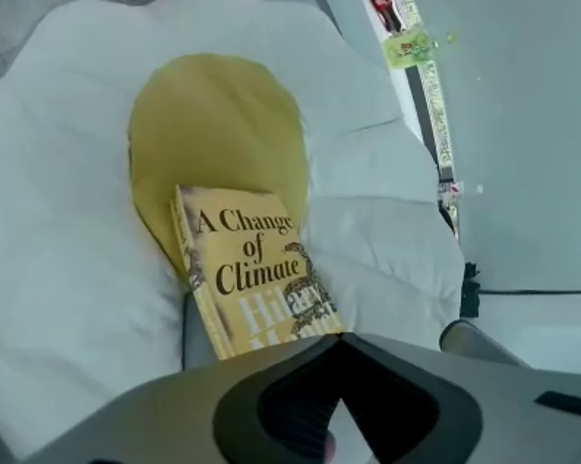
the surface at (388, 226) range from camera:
41.3 cm
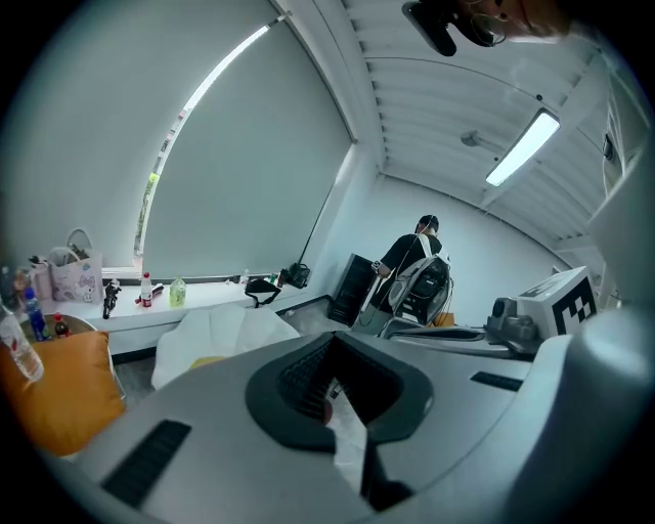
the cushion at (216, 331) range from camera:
76.5 cm
